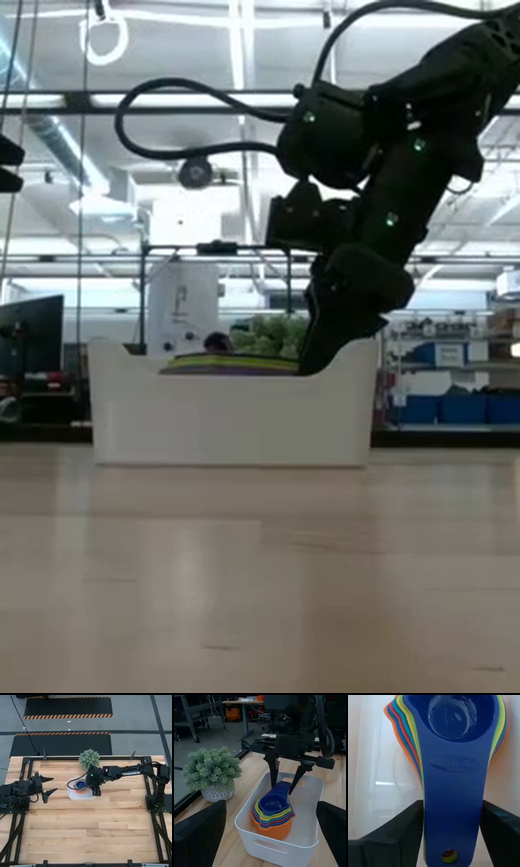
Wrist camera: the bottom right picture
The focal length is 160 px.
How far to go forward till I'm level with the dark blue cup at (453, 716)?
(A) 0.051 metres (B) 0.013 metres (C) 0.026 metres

C

